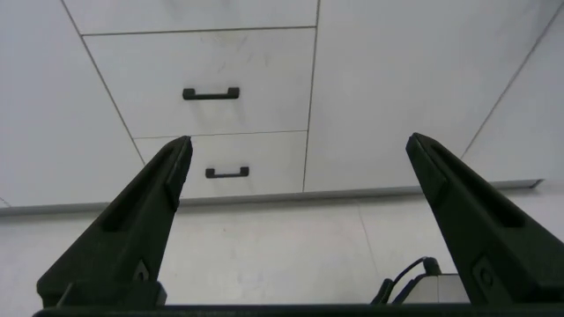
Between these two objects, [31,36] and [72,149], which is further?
[72,149]

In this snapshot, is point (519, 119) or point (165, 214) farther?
point (519, 119)

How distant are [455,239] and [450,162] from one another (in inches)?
1.12

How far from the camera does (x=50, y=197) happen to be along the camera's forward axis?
72.4 cm

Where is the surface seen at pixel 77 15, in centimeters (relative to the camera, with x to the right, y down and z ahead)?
(-30.6, -22.1, 43.6)

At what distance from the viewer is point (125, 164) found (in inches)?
25.56

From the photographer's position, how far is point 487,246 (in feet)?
0.274

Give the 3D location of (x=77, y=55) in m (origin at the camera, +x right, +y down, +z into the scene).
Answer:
(-0.334, -0.176, 0.477)

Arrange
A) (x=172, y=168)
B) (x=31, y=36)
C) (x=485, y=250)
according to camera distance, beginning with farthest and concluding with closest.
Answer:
(x=31, y=36)
(x=172, y=168)
(x=485, y=250)

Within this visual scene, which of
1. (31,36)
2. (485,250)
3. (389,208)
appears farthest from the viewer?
(389,208)

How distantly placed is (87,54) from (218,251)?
0.510 metres

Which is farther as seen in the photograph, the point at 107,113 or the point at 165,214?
the point at 107,113

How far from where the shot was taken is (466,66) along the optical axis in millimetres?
524

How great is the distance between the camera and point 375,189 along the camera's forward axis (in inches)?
32.49

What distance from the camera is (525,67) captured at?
0.536 metres

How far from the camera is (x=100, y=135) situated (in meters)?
0.592

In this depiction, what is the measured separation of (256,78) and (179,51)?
0.438 feet

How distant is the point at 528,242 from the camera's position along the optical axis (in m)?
0.077

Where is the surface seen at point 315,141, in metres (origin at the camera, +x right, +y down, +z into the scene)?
(0.077, -0.044, 0.626)

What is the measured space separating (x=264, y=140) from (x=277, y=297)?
14.40 inches

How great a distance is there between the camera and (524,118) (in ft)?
2.046

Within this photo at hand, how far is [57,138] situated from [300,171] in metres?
0.520

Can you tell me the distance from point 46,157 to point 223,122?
404 millimetres
